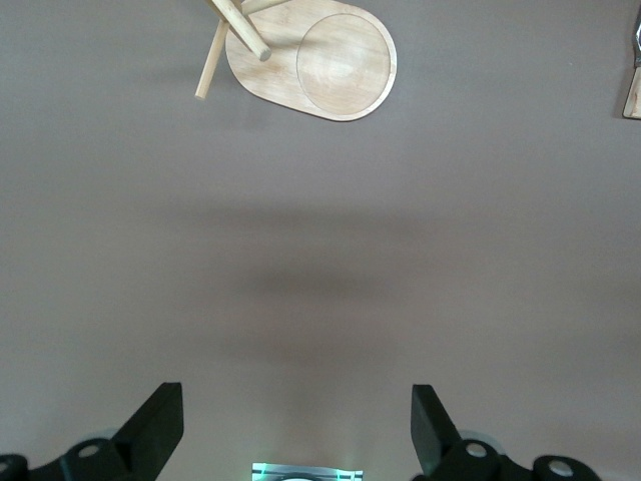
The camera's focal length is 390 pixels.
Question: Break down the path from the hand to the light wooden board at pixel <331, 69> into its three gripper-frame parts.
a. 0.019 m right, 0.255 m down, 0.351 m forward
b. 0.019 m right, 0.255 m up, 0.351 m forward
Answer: b

